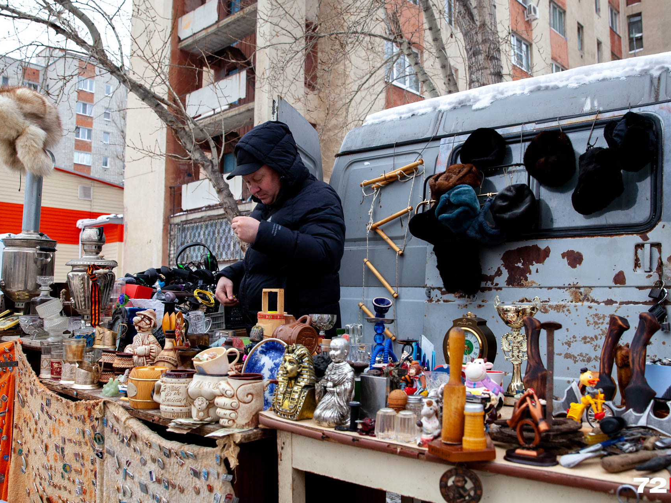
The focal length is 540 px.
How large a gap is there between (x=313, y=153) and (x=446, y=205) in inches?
61.8

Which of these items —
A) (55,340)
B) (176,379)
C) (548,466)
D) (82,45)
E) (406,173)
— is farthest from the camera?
(82,45)

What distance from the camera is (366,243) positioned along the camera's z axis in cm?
399

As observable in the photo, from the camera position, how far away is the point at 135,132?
15244 mm

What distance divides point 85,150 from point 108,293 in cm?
3803

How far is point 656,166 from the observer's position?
2.68 metres

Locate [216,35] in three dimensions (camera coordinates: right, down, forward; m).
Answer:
(-2.98, -5.41, 13.64)

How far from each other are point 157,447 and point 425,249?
2.18m

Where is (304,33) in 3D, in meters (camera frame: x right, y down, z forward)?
(-0.53, -3.76, 9.34)

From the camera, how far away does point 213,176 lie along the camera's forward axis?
303 inches

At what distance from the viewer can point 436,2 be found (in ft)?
39.7

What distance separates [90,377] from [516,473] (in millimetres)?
2170

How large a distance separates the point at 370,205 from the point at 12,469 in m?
2.80

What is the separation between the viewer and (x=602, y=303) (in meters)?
2.71

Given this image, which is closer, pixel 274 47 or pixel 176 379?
pixel 176 379

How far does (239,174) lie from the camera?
2.74 metres

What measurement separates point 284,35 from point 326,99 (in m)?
2.51

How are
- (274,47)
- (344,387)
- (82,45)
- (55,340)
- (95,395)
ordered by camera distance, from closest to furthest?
(344,387), (95,395), (55,340), (82,45), (274,47)

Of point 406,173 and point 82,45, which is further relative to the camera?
point 82,45

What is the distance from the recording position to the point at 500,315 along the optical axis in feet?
6.98

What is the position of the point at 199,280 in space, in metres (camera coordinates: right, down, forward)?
(-1.12, 0.24, 4.51)

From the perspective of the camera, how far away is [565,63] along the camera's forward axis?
18318 mm

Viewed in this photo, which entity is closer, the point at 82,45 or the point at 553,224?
the point at 553,224
